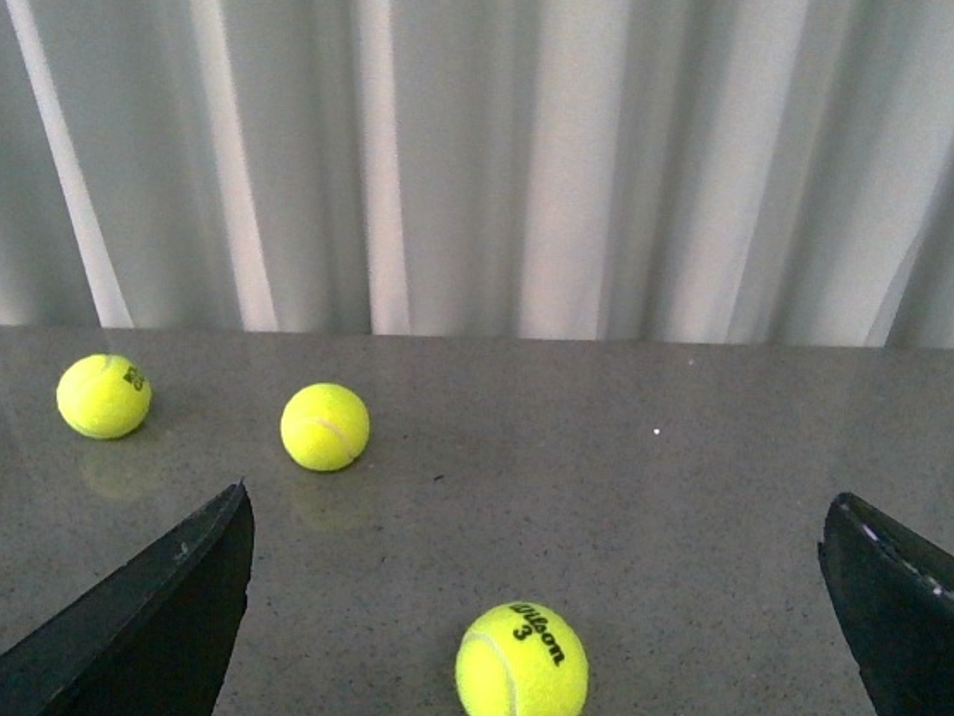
the tennis ball at (522, 665) observed depth: 32.5 cm
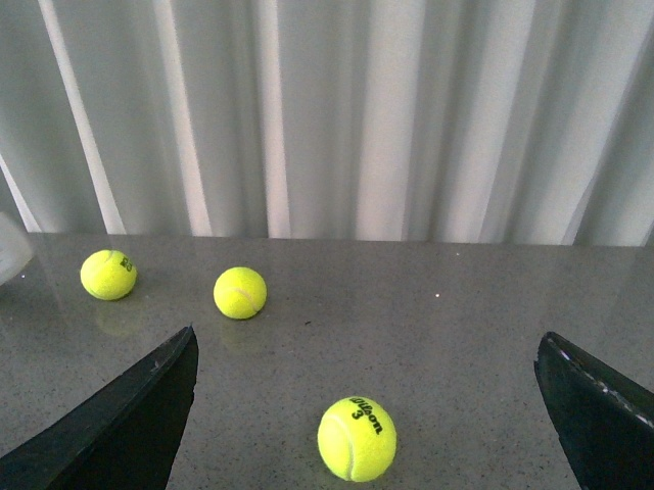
the tennis ball at (358, 438) observed depth: 32.4 cm
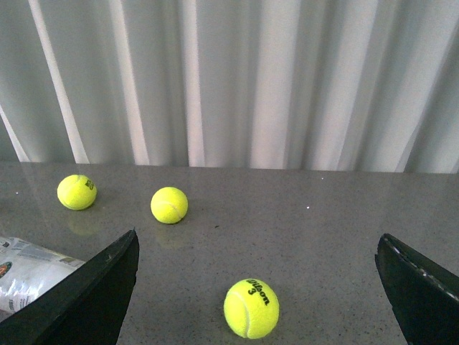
the tennis ball at (251, 307) observed depth: 32.4 cm
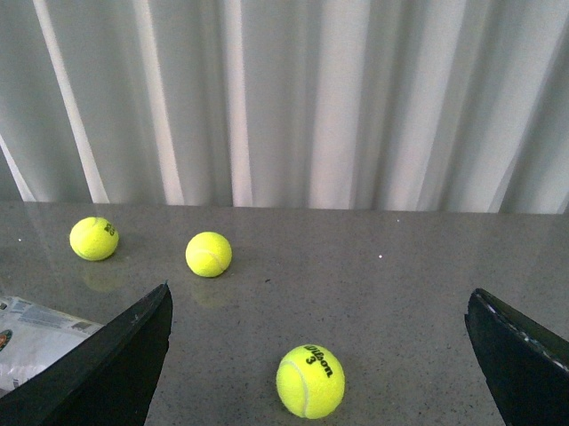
the tennis ball at (311, 381) observed depth: 32.5 cm
